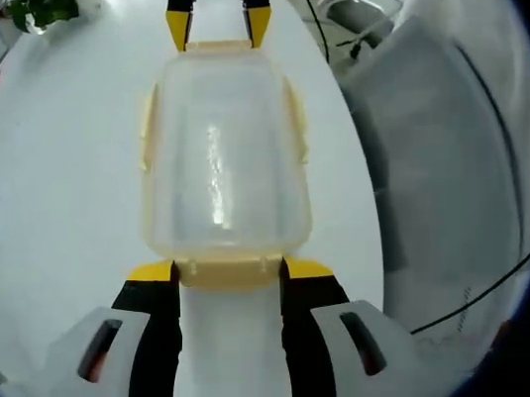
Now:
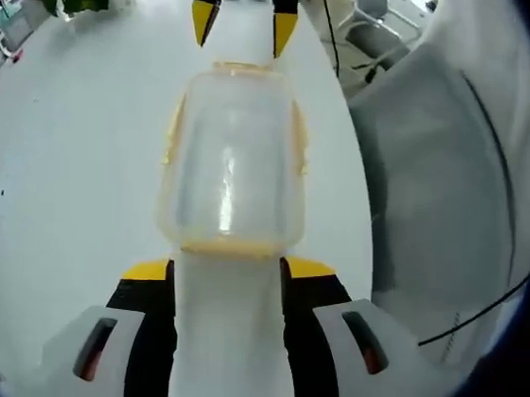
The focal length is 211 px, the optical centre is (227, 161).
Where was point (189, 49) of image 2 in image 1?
[163, 43]
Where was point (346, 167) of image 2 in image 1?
[346, 151]
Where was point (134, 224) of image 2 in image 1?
[125, 240]
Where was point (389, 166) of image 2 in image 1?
[392, 145]
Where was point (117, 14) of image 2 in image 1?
[88, 20]
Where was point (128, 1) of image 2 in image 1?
[98, 5]
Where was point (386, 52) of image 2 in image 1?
[370, 27]
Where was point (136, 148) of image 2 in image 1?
[117, 158]
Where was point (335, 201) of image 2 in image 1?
[338, 189]
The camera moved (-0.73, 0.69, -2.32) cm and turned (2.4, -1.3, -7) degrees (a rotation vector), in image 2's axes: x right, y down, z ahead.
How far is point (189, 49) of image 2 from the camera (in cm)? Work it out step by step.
In image 1: (163, 43)
Lens distortion: too large to triangulate
Depth by eye ≈ 33.4 cm
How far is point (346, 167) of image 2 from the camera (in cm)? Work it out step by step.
In image 1: (346, 151)
Lens distortion: too large to triangulate
Depth by eye ≈ 23.8 cm
